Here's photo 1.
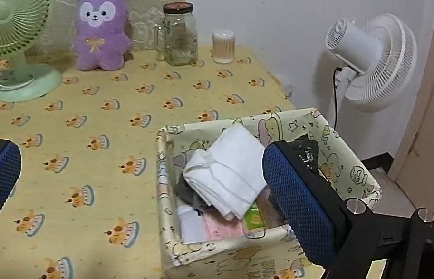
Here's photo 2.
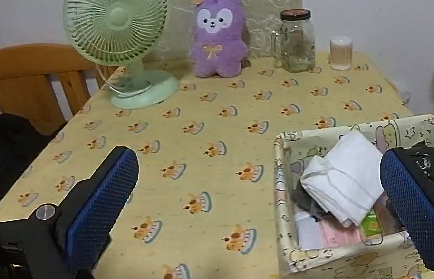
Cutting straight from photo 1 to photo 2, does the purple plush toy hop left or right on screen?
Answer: Right.
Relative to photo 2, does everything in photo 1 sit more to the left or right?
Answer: Left.
